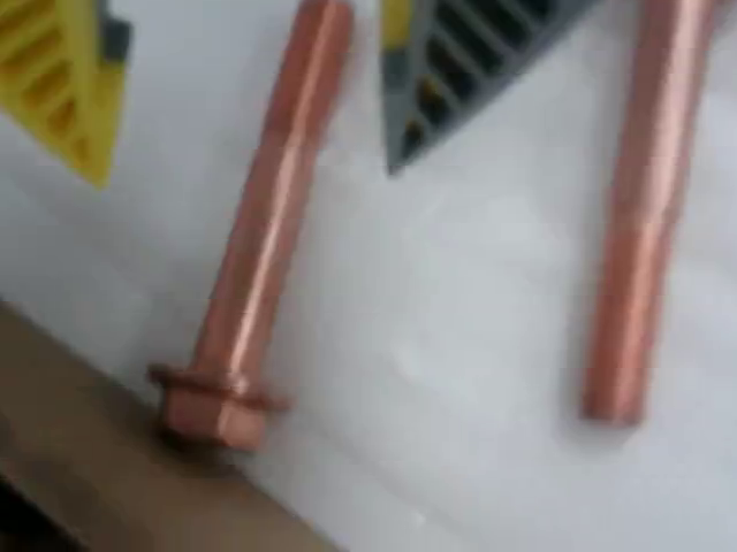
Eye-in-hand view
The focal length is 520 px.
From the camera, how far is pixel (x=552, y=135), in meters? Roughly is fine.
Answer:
about 0.13 meters
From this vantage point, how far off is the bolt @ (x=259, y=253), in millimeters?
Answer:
about 126 millimeters
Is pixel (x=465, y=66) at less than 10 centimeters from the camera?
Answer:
yes
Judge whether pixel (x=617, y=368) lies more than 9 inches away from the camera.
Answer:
no
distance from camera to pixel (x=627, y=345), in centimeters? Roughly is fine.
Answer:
about 12 centimeters
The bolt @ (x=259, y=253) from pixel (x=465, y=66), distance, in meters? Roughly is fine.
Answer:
about 0.07 meters
